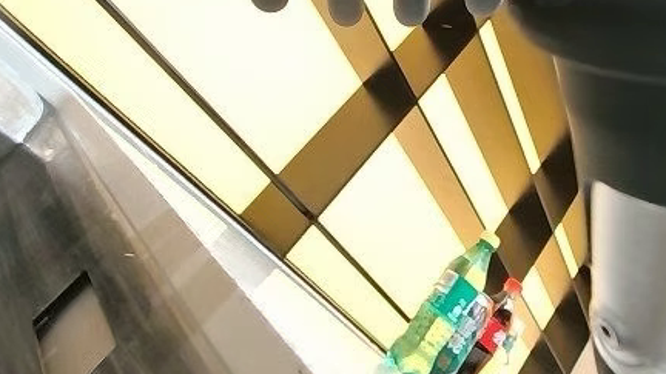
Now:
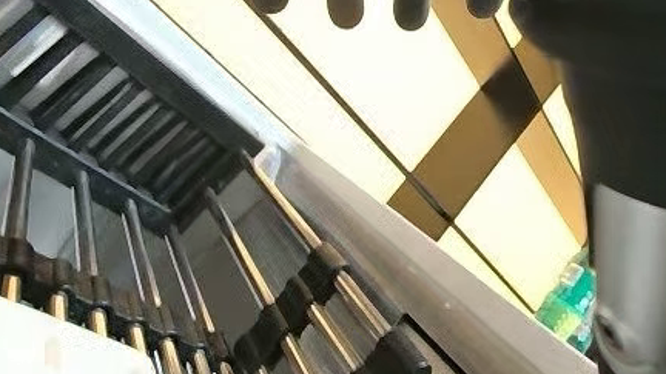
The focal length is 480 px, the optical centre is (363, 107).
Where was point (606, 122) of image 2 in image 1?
on the gripper
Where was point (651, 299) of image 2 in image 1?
on the gripper
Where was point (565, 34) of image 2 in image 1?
on the gripper
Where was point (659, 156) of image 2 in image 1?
on the gripper
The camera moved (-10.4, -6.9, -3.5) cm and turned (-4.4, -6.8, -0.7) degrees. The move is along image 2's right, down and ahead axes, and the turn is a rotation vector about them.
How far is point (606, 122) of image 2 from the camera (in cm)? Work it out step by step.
Match in image 1: it moves with the camera, so can't triangulate
Depth by eye ≈ 6.2 cm
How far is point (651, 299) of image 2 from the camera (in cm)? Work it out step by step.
Match in image 1: it moves with the camera, so can't triangulate
Depth by eye ≈ 6.8 cm
